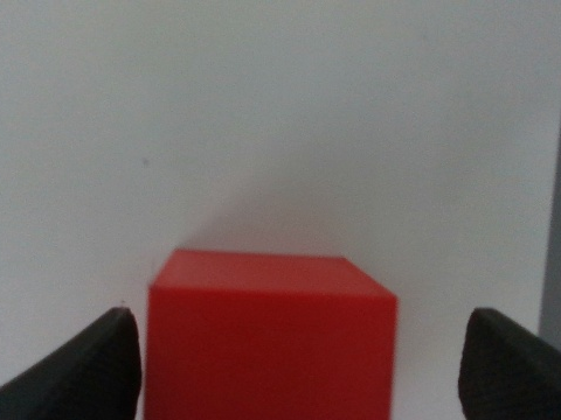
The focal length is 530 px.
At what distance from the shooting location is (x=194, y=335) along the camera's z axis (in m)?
0.11

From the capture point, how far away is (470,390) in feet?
0.38

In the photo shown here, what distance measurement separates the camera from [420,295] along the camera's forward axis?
16.3cm

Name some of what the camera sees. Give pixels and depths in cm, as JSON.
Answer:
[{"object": "red cube", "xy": [272, 344], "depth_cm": 11.1}]

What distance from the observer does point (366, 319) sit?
0.12 metres

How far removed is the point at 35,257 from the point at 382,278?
4.04 inches

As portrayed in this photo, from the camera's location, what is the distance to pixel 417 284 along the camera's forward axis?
163mm

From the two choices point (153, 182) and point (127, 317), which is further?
point (153, 182)

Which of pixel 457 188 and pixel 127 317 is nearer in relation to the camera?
pixel 127 317

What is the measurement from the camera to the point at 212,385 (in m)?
0.11

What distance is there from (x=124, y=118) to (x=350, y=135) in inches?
2.61

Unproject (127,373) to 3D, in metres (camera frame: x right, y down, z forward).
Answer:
(-0.031, 0.034, 0.108)

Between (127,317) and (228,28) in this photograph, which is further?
(228,28)

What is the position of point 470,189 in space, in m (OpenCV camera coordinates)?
(0.058, -0.006, 0.163)

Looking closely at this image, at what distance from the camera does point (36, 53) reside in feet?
0.48

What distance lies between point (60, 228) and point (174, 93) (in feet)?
0.17

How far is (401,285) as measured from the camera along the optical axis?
0.16 metres

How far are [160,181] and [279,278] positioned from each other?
0.166ft
